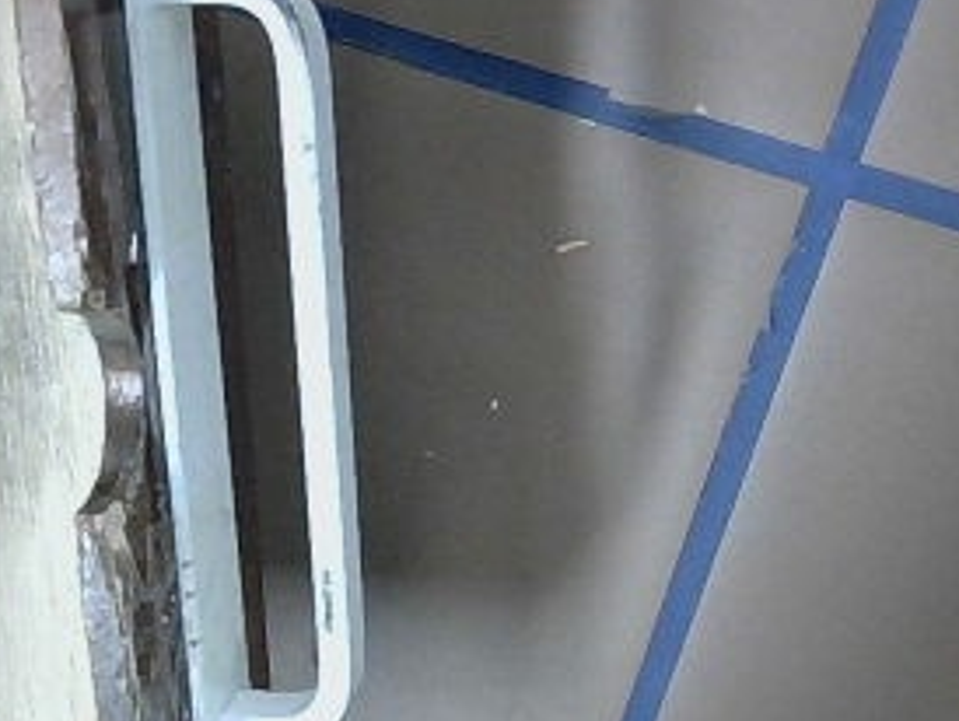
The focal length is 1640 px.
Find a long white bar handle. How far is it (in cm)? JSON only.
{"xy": [239, 715], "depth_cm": 35.4}
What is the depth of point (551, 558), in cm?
48.6
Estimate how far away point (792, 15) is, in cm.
42.1
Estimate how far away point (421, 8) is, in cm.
45.2
